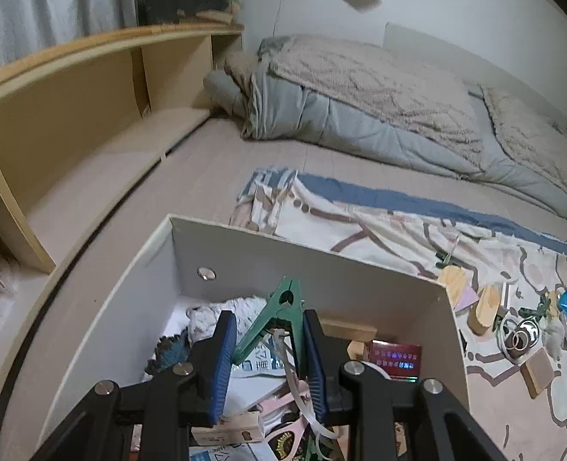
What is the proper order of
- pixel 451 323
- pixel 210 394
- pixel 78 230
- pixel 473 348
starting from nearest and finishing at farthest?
pixel 210 394 → pixel 451 323 → pixel 473 348 → pixel 78 230

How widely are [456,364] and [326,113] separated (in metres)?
0.596

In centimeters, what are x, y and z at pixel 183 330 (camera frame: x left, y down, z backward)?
(10.1, 10.0, -24.1)

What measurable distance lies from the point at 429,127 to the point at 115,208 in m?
0.783

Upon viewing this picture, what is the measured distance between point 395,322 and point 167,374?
0.784 feet

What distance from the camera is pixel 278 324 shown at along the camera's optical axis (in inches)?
4.46

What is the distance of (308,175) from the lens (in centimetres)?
51.2

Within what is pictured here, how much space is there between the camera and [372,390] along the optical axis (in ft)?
0.206

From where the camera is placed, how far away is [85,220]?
344 millimetres

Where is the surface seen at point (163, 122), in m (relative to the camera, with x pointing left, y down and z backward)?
(0.345, -0.325, -0.676)

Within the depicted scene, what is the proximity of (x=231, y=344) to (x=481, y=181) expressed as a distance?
2.848ft

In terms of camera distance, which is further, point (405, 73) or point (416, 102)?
point (405, 73)

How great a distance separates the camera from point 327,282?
0.230m

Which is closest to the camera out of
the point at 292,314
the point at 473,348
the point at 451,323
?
the point at 292,314

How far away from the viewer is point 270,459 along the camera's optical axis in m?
0.135

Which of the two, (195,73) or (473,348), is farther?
(195,73)

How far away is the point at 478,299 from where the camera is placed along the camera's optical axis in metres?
0.304

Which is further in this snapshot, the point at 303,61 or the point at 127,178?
the point at 303,61

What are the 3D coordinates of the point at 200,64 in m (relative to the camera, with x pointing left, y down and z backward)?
(0.238, -0.510, -0.661)

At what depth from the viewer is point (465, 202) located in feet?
1.813

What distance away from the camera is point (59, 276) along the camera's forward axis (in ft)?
0.883

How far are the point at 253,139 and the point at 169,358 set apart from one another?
1.876 feet

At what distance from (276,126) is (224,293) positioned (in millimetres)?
479
